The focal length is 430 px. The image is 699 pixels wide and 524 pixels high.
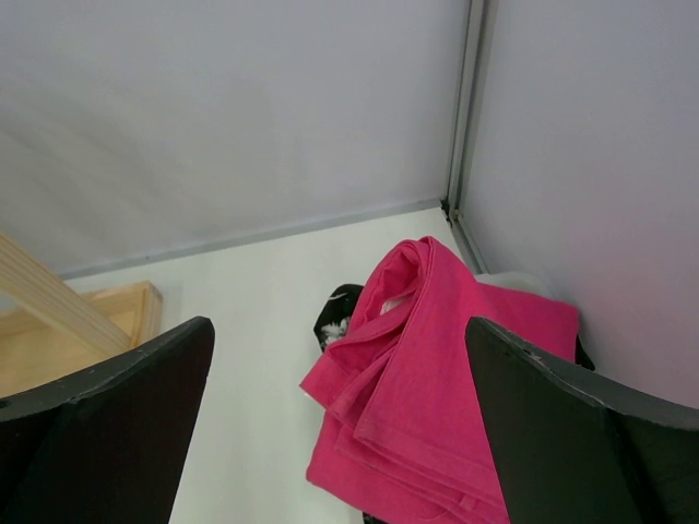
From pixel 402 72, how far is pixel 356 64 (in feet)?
0.224

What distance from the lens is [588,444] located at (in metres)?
0.075

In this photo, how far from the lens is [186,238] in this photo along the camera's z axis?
764mm

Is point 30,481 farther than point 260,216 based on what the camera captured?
No

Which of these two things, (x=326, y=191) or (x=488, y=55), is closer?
(x=488, y=55)

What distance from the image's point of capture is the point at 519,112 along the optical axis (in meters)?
0.520

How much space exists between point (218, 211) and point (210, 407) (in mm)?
324

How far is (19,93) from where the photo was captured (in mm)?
524

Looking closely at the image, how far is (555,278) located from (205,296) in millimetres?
518

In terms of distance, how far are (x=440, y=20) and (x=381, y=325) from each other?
0.414 meters

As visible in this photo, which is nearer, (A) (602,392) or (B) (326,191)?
(A) (602,392)

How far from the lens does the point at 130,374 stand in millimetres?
92

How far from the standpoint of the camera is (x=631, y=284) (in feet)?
1.255

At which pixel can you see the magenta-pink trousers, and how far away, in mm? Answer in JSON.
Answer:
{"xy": [437, 382], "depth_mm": 365}

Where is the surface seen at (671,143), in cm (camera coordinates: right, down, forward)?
(23.6, -9.0, 31.0)

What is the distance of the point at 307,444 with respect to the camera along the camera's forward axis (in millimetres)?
541

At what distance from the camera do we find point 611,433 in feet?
0.226

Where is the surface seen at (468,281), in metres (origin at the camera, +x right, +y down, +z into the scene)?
(0.114, 0.015, 0.412)
